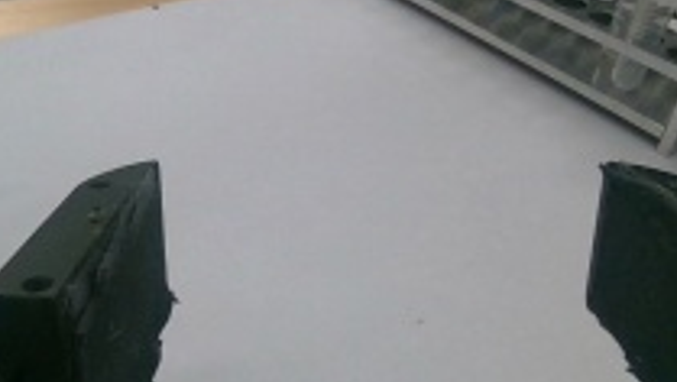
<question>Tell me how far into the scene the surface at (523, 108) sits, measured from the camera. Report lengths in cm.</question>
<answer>Around 37.7 cm</answer>
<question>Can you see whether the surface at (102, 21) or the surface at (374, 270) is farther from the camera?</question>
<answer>The surface at (102, 21)</answer>
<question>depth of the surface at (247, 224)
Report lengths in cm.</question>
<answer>Around 28.3 cm</answer>
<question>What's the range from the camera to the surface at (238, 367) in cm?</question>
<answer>Around 22.6 cm</answer>
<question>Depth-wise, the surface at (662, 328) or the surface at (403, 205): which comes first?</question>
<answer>The surface at (662, 328)</answer>
